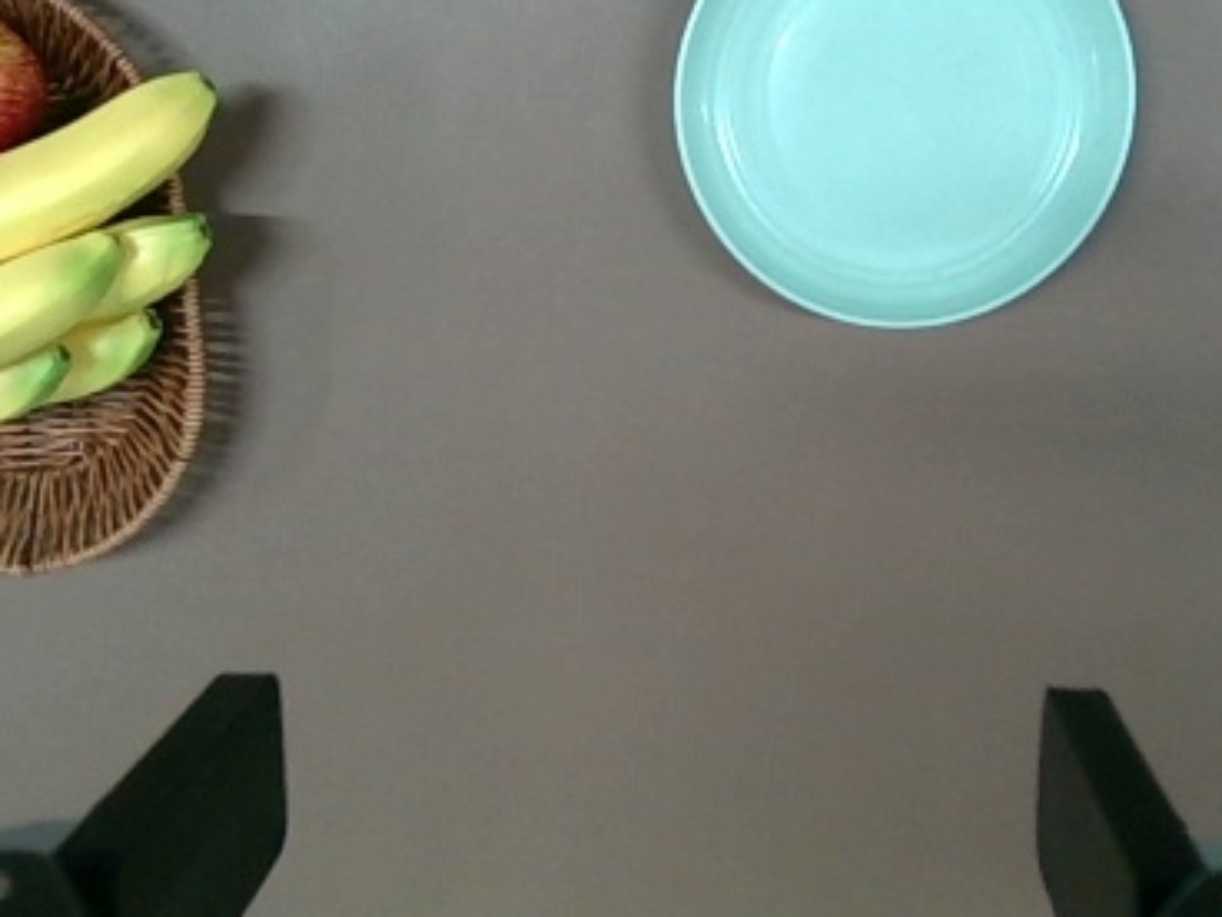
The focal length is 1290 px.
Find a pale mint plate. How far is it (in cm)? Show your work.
Pixel: (901, 98)
Endpoints: (675, 96), (1137, 96)
Span in pixels = 1137 - 675 = 462 px
True span ≈ 20.0 cm
Distance from the camera = focal length * true span / span in pixels = 1290 * 20.0 / 462 = 55.8 cm
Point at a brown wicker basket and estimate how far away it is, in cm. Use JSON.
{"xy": [8, 476], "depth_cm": 60.9}
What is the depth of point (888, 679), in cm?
63.1
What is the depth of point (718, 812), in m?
0.646
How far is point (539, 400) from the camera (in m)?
0.609
